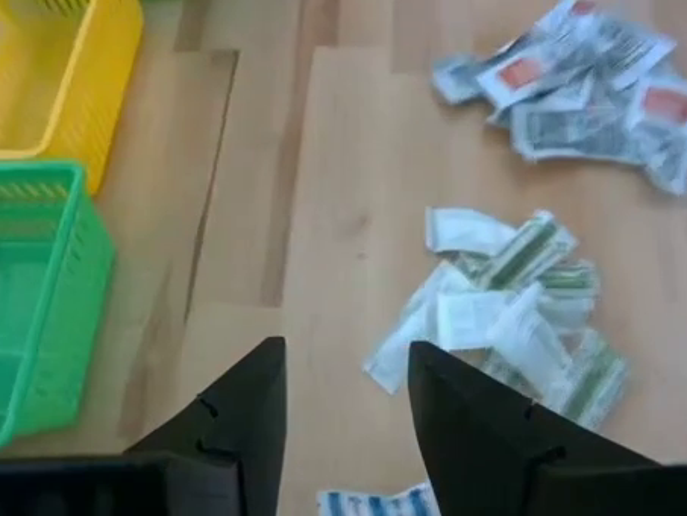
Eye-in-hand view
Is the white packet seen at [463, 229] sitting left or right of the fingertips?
Right, I think.
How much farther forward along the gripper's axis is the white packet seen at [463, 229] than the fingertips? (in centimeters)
11.9 centimeters from the fingertips.
